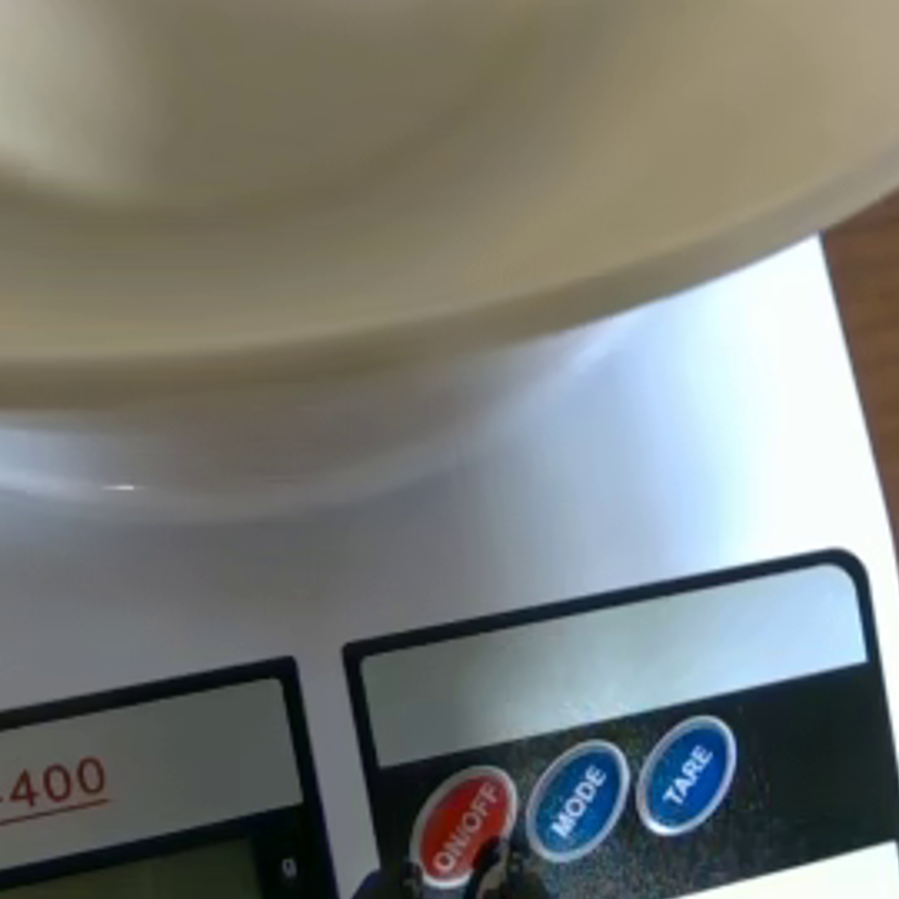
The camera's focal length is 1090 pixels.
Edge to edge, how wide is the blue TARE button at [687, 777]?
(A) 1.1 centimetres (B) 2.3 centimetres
(A) 1.1 centimetres
